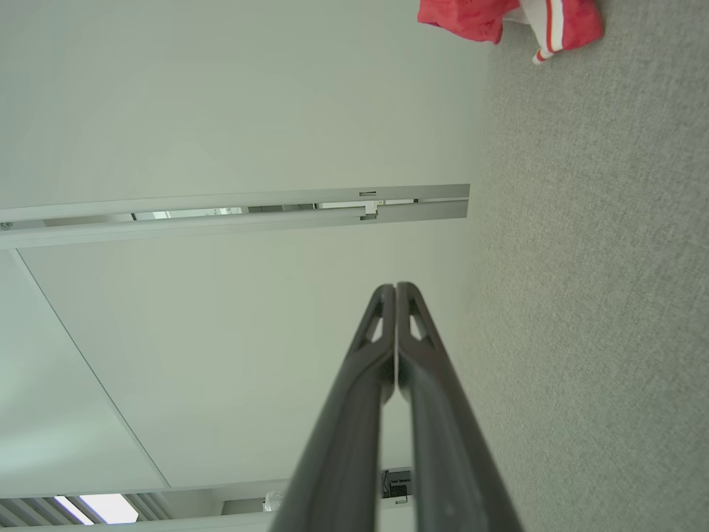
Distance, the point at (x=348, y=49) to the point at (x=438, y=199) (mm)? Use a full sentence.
The point at (x=348, y=49) and the point at (x=438, y=199) are 331 mm apart.
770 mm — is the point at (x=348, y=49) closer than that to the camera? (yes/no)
Yes
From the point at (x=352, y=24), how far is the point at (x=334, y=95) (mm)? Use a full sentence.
The real-world distance between the point at (x=352, y=24) and the point at (x=334, y=95) is approximately 117 mm.
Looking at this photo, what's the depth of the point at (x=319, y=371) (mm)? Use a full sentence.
Relative to the camera, the point at (x=319, y=371) sits at a depth of 1019 mm.
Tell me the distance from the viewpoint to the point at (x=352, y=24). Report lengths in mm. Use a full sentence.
The distance from the camera to the point at (x=352, y=24) is 597 mm.
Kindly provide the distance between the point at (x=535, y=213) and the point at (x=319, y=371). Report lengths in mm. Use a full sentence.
The point at (x=535, y=213) and the point at (x=319, y=371) are 865 mm apart.
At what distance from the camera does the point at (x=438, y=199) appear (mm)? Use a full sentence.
The distance from the camera to the point at (x=438, y=199) is 764 mm.
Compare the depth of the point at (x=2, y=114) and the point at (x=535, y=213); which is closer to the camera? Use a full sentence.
Weighing the point at (x=2, y=114) against the point at (x=535, y=213) for camera distance, the nearer is the point at (x=535, y=213).
